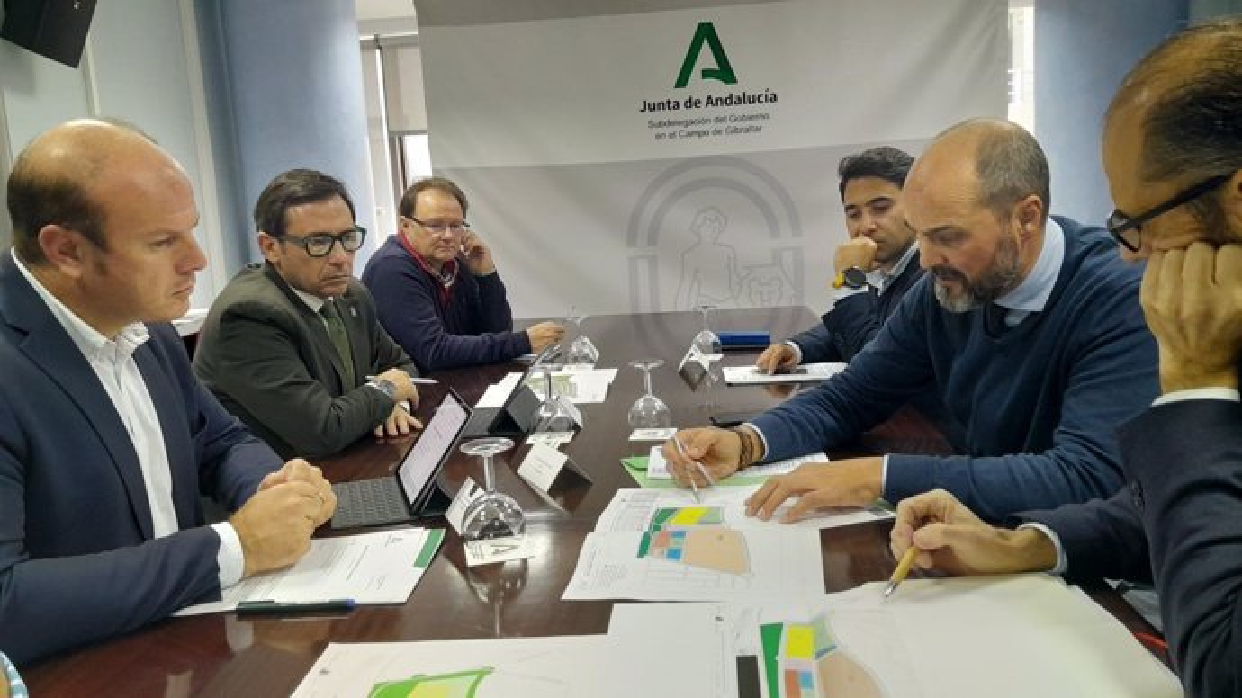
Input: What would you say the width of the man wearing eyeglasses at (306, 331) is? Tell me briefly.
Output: The width of the man wearing eyeglasses at (306, 331) is 0.39m.
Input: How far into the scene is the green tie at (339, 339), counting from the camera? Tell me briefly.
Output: The range from the camera to the green tie at (339, 339) is 3.06m.
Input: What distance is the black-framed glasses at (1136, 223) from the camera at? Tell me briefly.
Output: Measured from the camera, the black-framed glasses at (1136, 223) is 1.44m away.
